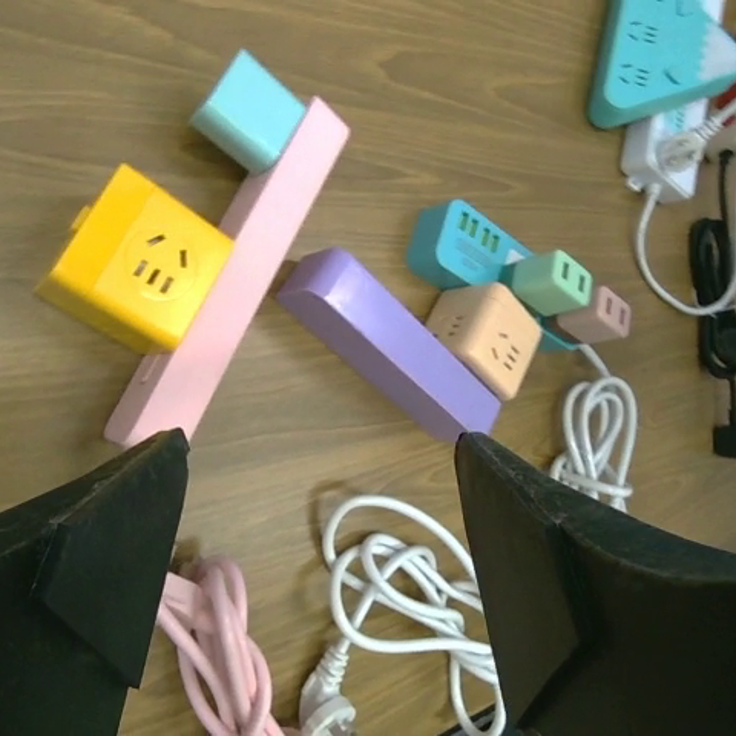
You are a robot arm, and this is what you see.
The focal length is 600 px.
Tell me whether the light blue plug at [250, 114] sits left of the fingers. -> yes
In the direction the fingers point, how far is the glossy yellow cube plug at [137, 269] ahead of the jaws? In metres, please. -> 0.11 m
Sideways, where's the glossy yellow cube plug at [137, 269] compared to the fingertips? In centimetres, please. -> left: 8 cm
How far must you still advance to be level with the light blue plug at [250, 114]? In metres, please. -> 0.20 m
